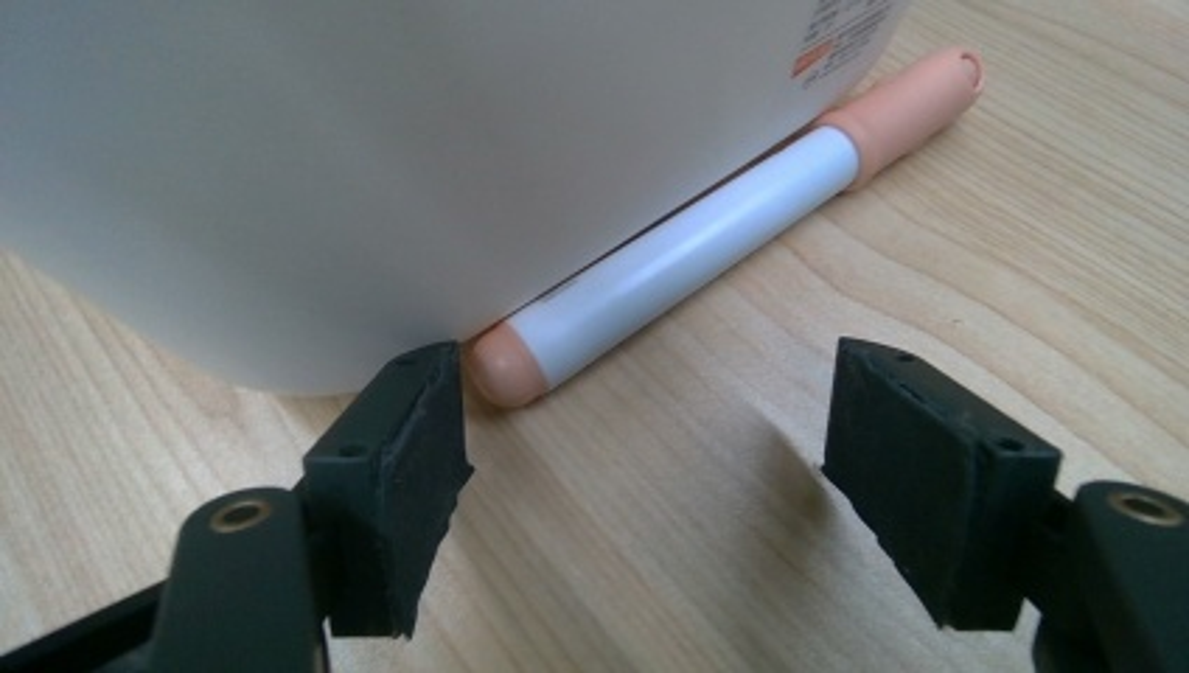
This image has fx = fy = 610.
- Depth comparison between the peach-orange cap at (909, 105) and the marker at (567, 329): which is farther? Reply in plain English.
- Checking the peach-orange cap at (909, 105) against the marker at (567, 329), the farther from the camera turns out to be the peach-orange cap.
